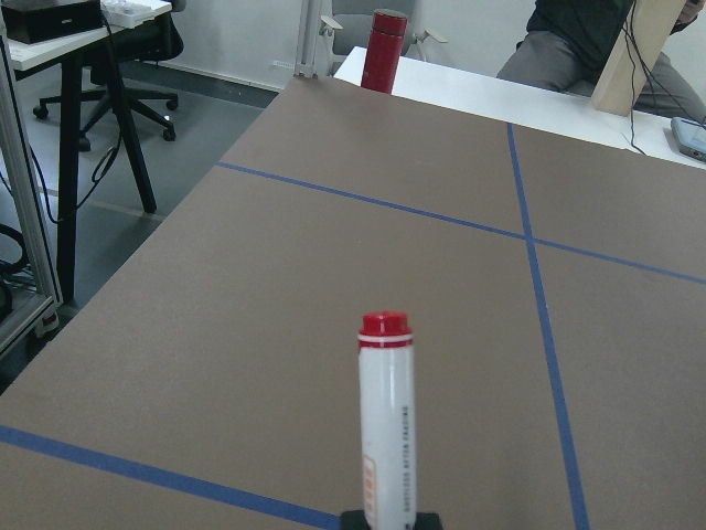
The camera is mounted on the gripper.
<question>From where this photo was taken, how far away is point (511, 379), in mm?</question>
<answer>443 mm</answer>
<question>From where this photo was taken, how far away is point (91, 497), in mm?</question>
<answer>307 mm</answer>
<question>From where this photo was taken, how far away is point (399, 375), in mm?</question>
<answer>139 mm</answer>
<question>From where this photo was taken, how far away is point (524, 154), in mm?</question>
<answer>834 mm</answer>
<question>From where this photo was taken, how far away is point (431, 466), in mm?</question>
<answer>364 mm</answer>
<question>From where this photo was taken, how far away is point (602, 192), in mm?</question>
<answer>769 mm</answer>
